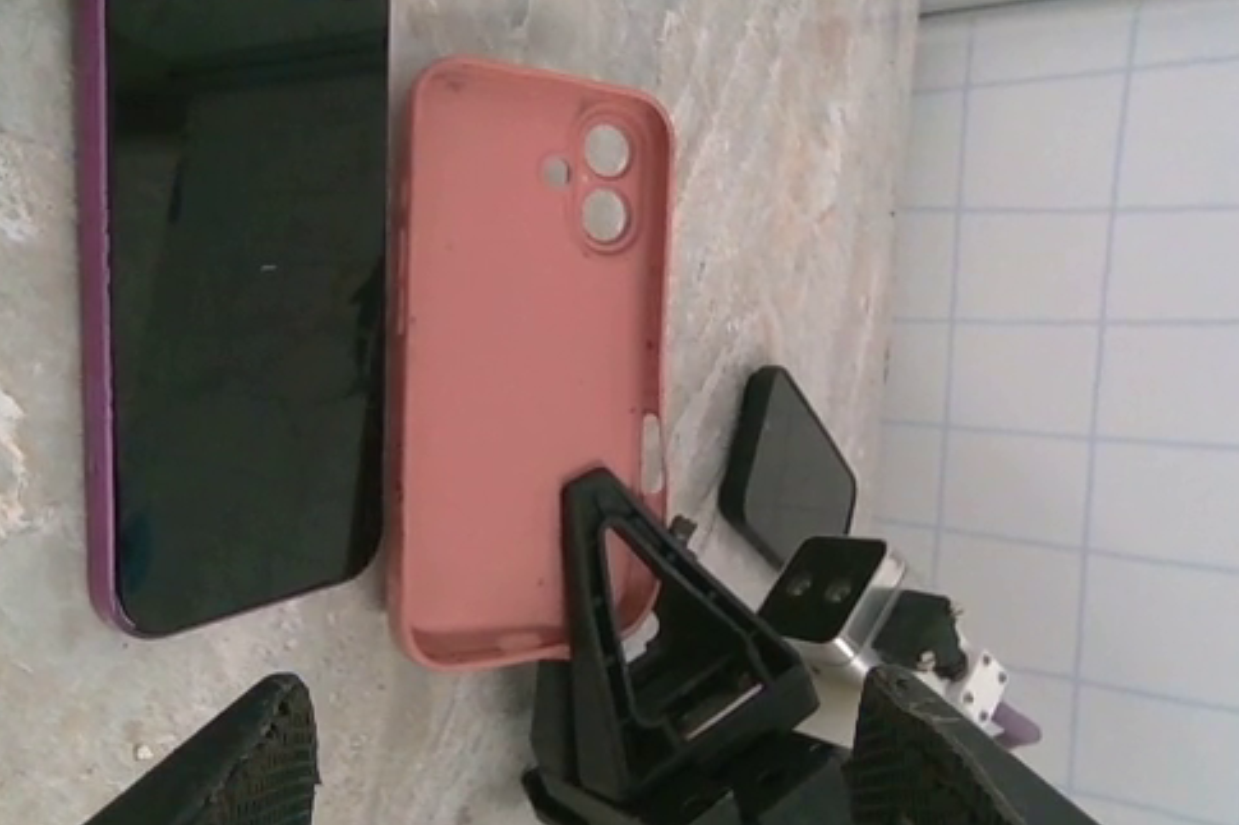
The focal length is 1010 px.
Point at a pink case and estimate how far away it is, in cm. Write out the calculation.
Pixel: (527, 323)
Opposite edges: (520, 662), (537, 70)
Span in pixels = √((537 - 520)² + (662 - 70)²) = 592 px
Physical span ≈ 15.0 cm
Distance = focal length × physical span / span in pixels = 1010 × 15.0 / 592 = 25.6 cm
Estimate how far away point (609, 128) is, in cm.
26.8
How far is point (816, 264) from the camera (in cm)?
50.2
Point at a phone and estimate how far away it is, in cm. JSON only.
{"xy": [231, 67], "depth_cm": 19.6}
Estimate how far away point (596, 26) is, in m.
0.32
